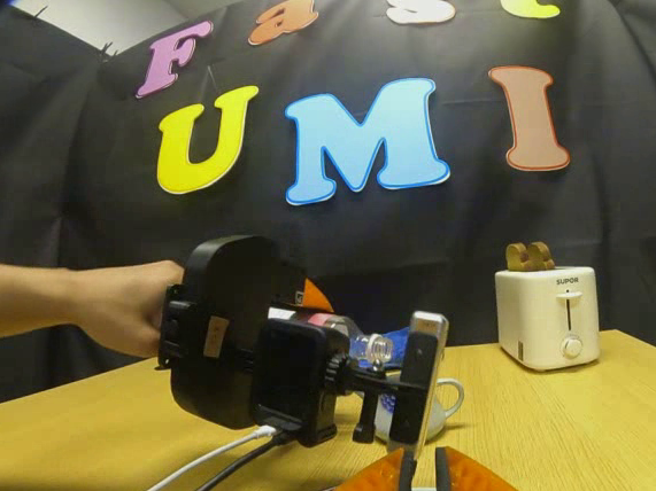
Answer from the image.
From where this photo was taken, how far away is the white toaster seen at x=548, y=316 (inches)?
17

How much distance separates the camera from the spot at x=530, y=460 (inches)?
8

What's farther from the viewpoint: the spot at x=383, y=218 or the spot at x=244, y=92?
spot at x=244, y=92

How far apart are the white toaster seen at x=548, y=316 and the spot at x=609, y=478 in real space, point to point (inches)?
12

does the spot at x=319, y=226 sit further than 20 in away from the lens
Yes.

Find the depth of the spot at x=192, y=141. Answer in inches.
36

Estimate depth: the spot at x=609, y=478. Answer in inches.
6

